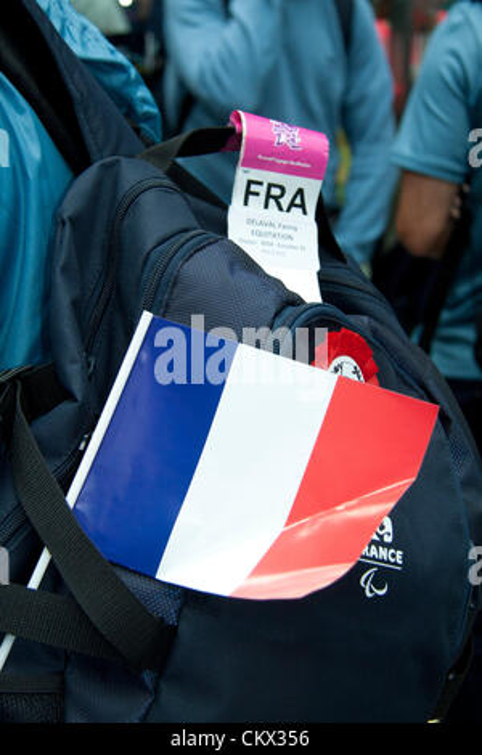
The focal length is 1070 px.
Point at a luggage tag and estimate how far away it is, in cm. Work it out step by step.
Pixel: (278, 199)
Opposite edges: (269, 119), (291, 289)
Apparent span = √((291 − 269)² + (289 − 119)²) = 171 px
Real span ≈ 10.5 cm
Distance = focal length × real span / apparent span = 1070 × 10.5 / 171 = 65.7 cm
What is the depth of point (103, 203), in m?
0.614
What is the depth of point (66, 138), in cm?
62.9
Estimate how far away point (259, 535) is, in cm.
52.0
